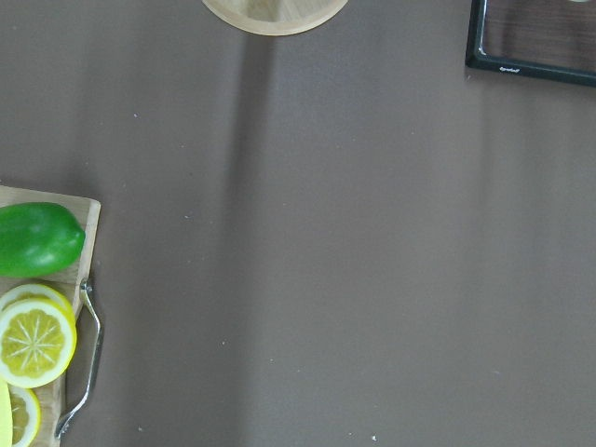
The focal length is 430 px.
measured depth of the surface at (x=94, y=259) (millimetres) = 338
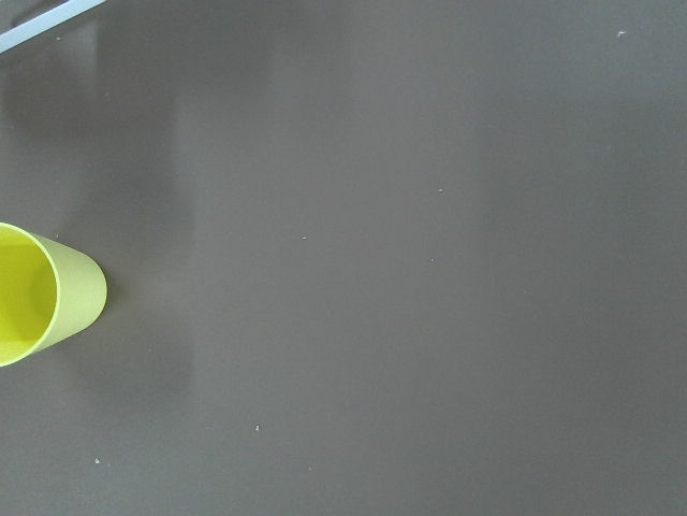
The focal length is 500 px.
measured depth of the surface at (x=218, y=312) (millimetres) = 338
